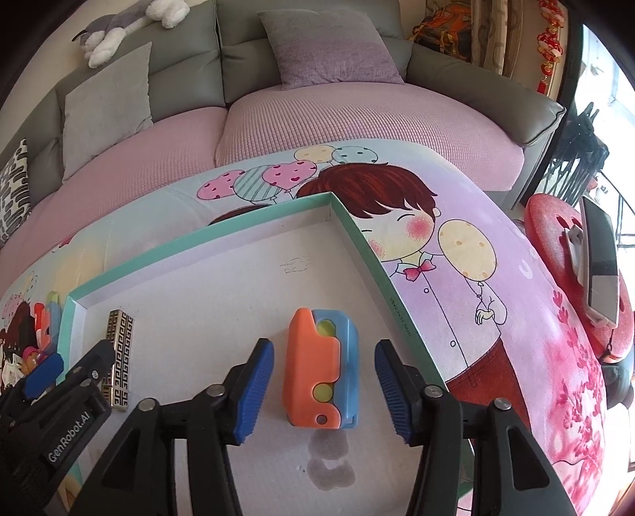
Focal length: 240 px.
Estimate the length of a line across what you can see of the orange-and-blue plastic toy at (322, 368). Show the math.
True size: about 4.1 cm
Opposite edges: (285, 366), (358, 370)
Apparent size = sqrt((358 - 285)^2 + (370 - 366)^2) = 73 px
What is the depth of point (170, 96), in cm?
52.0
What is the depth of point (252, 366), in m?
0.09
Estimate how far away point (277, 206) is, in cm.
18.7
